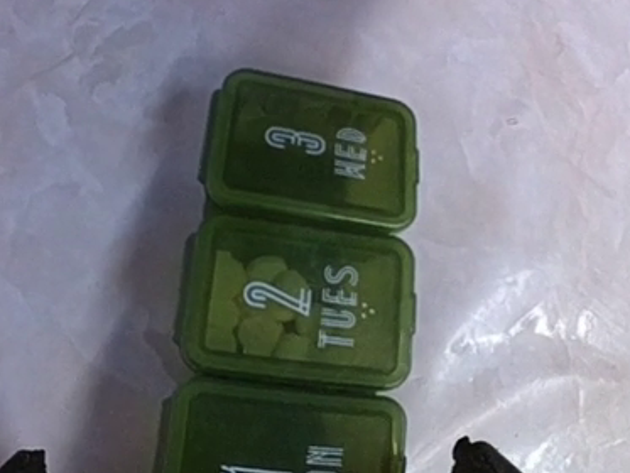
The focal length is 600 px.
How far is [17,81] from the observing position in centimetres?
12.5

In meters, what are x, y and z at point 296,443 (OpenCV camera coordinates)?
(-0.002, 0.034, 0.094)

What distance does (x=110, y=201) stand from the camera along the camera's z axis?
0.123 metres

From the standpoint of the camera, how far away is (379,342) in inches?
4.04

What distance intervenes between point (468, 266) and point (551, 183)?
3.7 centimetres

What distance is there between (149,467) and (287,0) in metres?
0.119

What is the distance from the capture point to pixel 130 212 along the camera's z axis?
0.406 feet

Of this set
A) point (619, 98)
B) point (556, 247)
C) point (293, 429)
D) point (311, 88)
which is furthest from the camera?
point (619, 98)

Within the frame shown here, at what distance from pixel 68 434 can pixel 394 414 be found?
0.063 meters

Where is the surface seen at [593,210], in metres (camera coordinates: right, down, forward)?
(0.078, -0.006, 0.155)

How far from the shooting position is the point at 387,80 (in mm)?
150

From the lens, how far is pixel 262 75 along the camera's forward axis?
11.4 cm

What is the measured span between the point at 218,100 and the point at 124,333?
1.99 inches

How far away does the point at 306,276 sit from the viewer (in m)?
0.103

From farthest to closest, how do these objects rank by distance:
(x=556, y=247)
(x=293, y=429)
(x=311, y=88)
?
(x=556, y=247) > (x=311, y=88) > (x=293, y=429)

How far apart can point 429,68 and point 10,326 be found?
122 millimetres

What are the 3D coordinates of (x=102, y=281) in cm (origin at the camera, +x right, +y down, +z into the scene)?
(-4.4, 1.0, 11.8)

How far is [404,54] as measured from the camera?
6.08 inches

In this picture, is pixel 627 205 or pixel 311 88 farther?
pixel 627 205

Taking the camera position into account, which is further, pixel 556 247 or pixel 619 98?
pixel 619 98

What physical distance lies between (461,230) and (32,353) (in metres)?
0.101

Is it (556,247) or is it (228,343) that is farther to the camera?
(556,247)

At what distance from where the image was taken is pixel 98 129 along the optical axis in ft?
0.417
